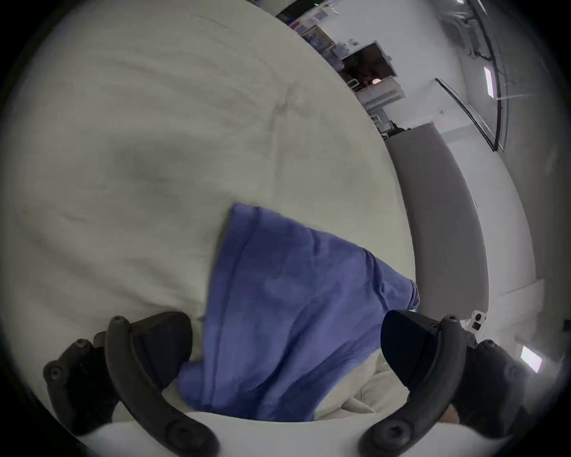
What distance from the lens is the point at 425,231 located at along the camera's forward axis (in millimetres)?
823

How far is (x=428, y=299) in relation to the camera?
0.697 meters

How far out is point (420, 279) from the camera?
2.533 feet

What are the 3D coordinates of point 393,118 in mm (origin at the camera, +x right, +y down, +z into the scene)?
(4580, -4719, 5265)

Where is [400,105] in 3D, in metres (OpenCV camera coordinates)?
(4.682, -5.045, 4.597)

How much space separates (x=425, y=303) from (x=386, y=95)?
6.529 meters

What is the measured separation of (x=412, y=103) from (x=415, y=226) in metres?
7.522

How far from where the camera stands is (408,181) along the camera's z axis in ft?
3.214

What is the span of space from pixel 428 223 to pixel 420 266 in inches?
10.91

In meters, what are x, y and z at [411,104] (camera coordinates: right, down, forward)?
(5.143, -5.094, 4.373)

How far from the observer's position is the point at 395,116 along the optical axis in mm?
5152

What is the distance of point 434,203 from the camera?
80.9 cm

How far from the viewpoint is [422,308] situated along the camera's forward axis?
70.7 cm

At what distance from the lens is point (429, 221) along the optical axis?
81.4 centimetres

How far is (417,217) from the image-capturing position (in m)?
0.883
